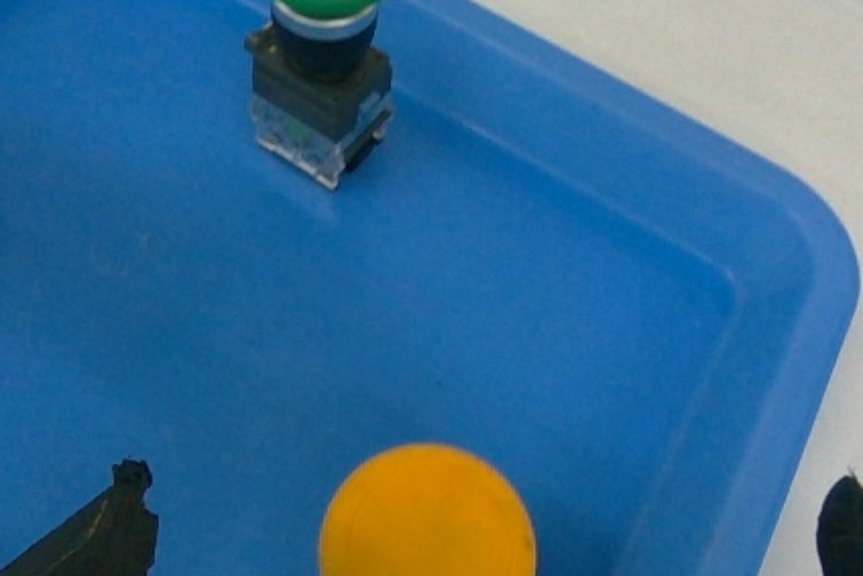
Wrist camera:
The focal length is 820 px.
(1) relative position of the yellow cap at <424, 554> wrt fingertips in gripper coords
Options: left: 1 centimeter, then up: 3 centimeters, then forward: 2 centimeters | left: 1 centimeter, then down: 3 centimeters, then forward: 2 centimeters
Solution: left: 1 centimeter, then down: 3 centimeters, then forward: 2 centimeters
